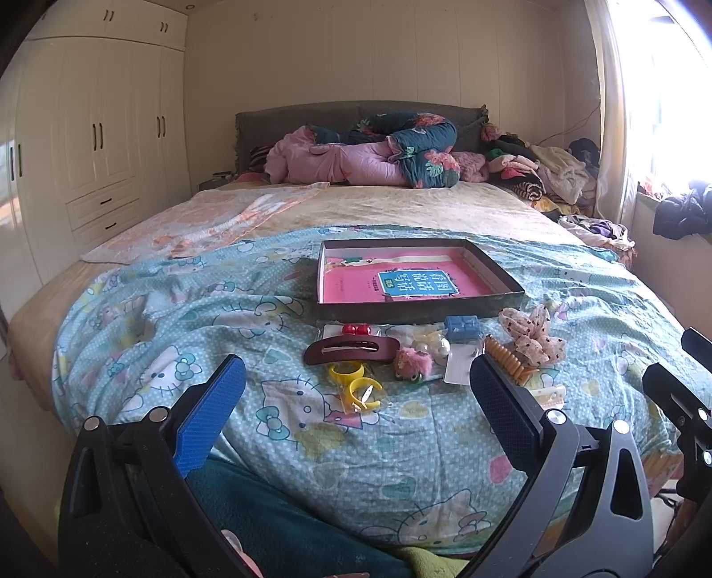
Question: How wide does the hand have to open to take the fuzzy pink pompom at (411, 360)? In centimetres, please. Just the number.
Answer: 4.0

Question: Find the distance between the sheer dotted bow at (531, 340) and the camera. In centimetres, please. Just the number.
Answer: 27.4

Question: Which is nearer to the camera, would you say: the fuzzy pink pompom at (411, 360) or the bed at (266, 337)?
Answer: fuzzy pink pompom

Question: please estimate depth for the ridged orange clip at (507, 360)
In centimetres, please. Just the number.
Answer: 27.0

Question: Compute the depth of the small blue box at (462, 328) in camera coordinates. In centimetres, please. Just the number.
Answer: 30.8

